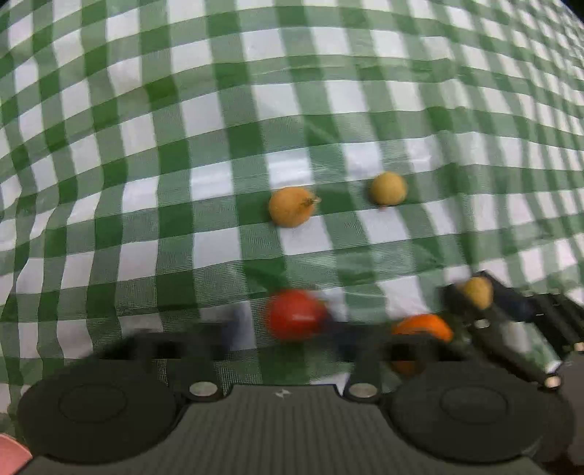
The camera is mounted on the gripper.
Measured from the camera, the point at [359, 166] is 204 mm away.
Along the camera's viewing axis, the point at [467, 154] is 195 mm out.
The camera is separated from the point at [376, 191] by 194 mm.
